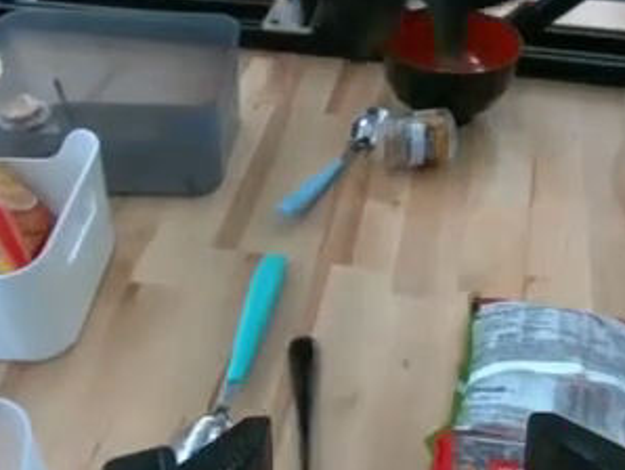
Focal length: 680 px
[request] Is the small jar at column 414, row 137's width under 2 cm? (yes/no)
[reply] no
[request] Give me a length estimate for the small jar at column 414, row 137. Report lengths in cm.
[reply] 6.5 cm
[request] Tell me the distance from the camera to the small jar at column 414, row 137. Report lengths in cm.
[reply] 52.6 cm
